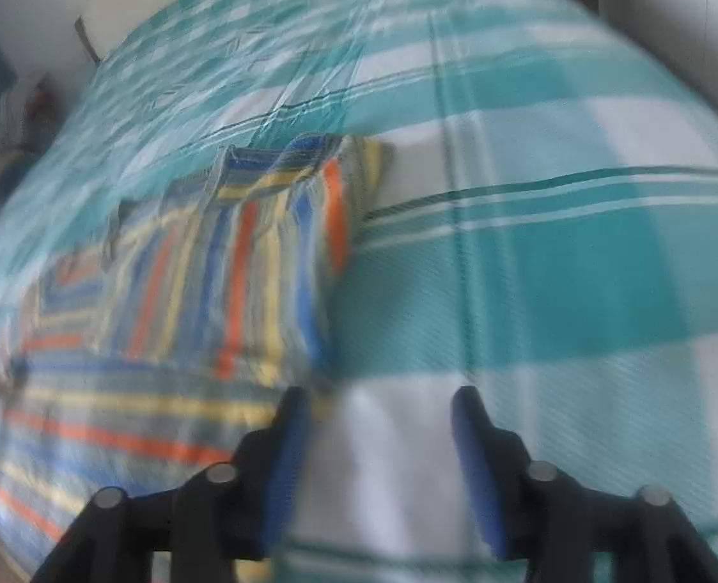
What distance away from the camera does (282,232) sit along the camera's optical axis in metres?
0.235

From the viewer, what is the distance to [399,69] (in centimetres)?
32.3

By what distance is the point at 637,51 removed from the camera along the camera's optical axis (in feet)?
0.799

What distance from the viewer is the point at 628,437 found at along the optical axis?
11.5cm

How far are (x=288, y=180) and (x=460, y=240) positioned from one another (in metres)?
0.135

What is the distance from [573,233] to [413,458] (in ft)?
0.410

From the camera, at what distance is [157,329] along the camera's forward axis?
0.239 metres

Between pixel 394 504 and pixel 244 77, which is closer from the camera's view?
pixel 394 504

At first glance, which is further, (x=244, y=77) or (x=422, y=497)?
(x=244, y=77)

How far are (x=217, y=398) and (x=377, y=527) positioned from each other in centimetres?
10.6

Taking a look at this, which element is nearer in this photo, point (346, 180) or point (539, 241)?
point (539, 241)

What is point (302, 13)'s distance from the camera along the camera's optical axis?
741 millimetres

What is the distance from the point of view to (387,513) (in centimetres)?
13.5

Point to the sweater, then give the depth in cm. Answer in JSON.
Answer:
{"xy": [167, 317], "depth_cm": 24.2}

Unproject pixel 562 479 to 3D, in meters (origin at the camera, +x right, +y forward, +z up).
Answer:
(0.043, 0.069, -0.041)

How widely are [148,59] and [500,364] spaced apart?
1.495 metres

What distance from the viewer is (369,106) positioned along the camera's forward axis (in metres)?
0.292

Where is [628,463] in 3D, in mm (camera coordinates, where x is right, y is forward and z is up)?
(99, 110, -64)
